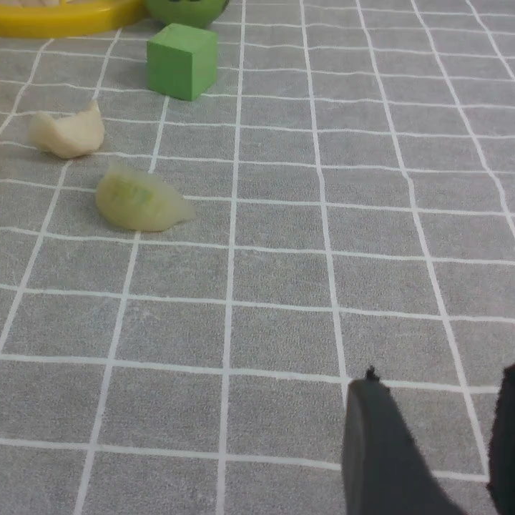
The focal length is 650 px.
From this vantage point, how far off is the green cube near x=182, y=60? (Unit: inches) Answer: ~16.9 inches.
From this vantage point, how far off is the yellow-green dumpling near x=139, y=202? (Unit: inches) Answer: ~13.1 inches.
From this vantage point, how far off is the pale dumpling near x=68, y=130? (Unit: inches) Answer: ~14.7 inches.
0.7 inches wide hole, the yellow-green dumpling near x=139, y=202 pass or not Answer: No.
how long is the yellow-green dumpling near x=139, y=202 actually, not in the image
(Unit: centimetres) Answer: ~5.4 centimetres.
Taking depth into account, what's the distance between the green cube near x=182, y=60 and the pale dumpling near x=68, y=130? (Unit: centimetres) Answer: ~10.4 centimetres.
